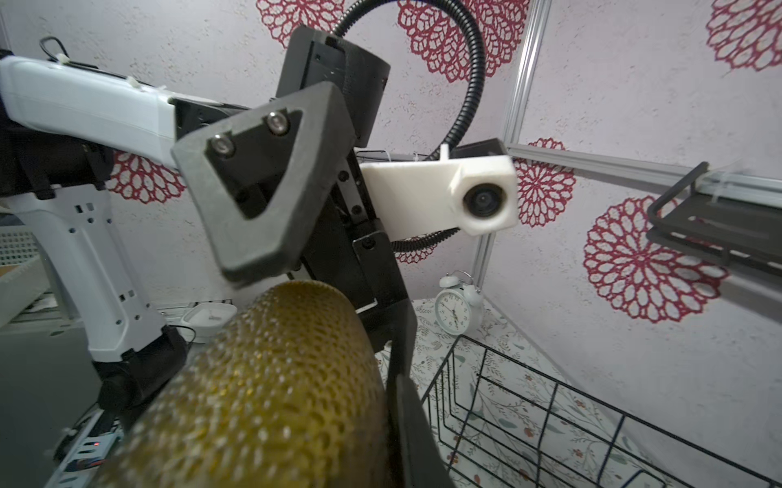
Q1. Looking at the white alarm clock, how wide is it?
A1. Around 11.9 cm across.

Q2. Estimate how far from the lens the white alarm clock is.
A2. The white alarm clock sits about 63.7 cm away.

